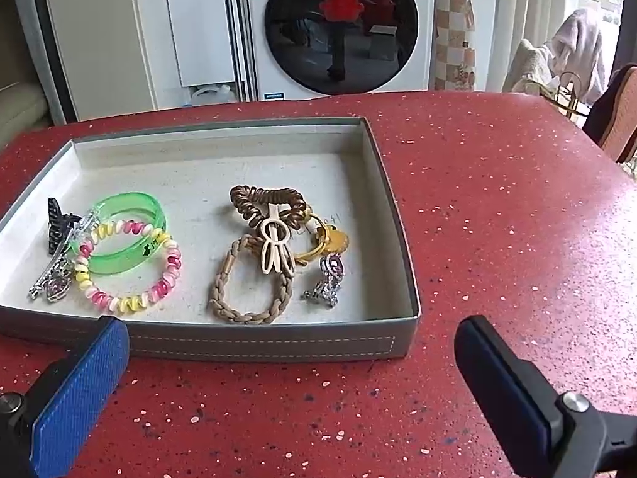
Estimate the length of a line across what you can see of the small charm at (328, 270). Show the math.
Real size ≈ 3.1 cm
Opposite edges: (318, 302), (334, 252)
Size in pixels = √((334 − 318)² + (302 − 252)²) = 52 px
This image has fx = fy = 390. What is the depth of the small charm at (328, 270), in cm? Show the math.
Depth = focal length × real size ÷ size in pixels = 390 × 3.1 ÷ 52 = 23.2 cm
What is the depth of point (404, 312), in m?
0.186
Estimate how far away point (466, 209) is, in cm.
27.7
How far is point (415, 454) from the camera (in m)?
0.145
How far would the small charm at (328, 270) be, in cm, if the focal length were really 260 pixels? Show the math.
Depth = focal length × real size ÷ size in pixels = 260 × 3.1 ÷ 52 = 15.5 cm
